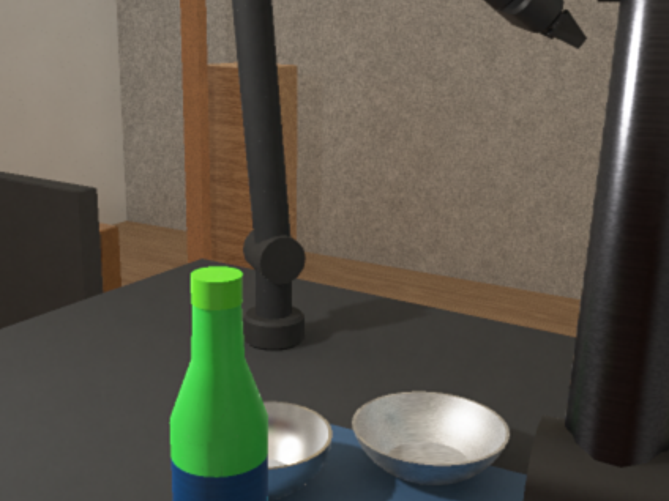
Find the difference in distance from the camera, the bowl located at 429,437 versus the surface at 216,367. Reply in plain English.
The bowl located at 429,437 is farther by 11.1in.
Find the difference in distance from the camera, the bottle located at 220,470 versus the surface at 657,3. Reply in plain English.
The bottle located at 220,470 is farther by 4.7in.
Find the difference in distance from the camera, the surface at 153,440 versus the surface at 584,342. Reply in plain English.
The surface at 153,440 is farther by 14.9in.
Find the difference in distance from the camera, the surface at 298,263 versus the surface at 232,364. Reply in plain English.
The surface at 298,263 is farther by 18.6in.
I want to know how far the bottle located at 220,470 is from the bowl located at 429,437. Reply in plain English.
Somewhere around 12.7in.
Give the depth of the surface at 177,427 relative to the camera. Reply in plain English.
Roughly 19.9in.
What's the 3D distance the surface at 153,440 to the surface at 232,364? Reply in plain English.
My estimate is 12.4in.
